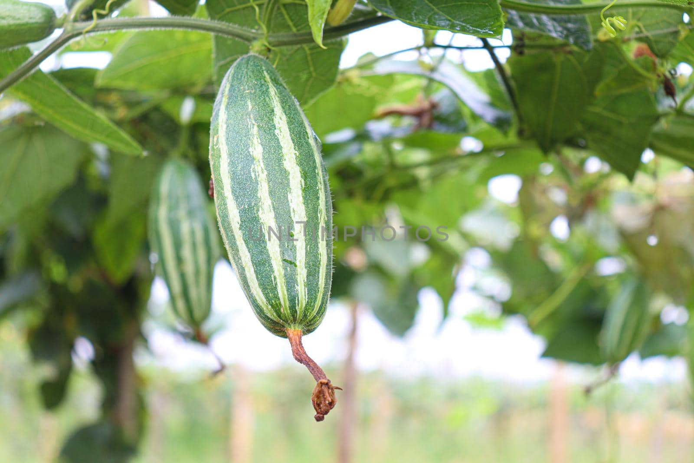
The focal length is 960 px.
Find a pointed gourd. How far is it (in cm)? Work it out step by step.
Location: (183, 241)
Opposite edges: (173, 159), (196, 331)
Span in the image = √((196 − 173)² + (331 − 159)²) = 174 px
Actual span ≈ 8.6 cm
Depth = focal length × actual span ÷ span in the image = 960 × 8.6 ÷ 174 = 47.4 cm
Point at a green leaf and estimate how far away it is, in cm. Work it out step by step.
Location: (454, 86)
Opposite edges: (380, 61), (510, 115)
Span in the image = √((510 − 380)² + (115 − 61)²) = 141 px
Actual span ≈ 7.6 cm
Depth = focal length × actual span ÷ span in the image = 960 × 7.6 ÷ 141 = 51.7 cm
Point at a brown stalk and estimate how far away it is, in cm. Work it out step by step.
Location: (322, 381)
Opposite edges: (290, 328), (329, 412)
Span in the image = √((329 − 290)² + (412 − 328)²) = 93 px
Actual span ≈ 2.8 cm
Depth = focal length × actual span ÷ span in the image = 960 × 2.8 ÷ 93 = 28.9 cm
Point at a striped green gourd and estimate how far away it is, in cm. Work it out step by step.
Location: (273, 207)
Opposite edges: (243, 57), (318, 421)
Span in the image = √((318 − 243)² + (421 − 57)²) = 372 px
Actual span ≈ 12.1 cm
Depth = focal length × actual span ÷ span in the image = 960 × 12.1 ÷ 372 = 31.2 cm
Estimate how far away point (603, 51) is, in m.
0.443
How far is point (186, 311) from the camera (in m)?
0.462
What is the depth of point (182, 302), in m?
0.461
